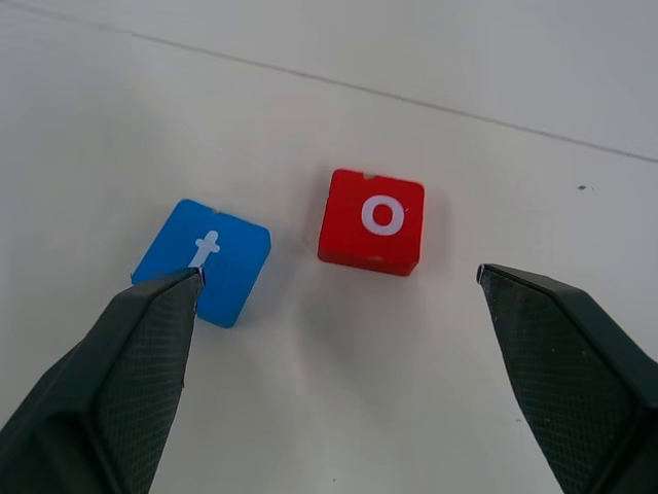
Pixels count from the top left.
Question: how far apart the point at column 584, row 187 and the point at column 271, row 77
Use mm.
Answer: 148 millimeters

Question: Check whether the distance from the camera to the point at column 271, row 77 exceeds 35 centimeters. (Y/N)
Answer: N

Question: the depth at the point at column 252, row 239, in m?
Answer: 0.136 meters

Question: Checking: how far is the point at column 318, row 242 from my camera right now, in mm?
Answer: 152 millimeters

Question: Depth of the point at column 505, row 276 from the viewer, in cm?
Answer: 9.1 centimeters

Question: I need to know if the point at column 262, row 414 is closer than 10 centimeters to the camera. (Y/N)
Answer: N

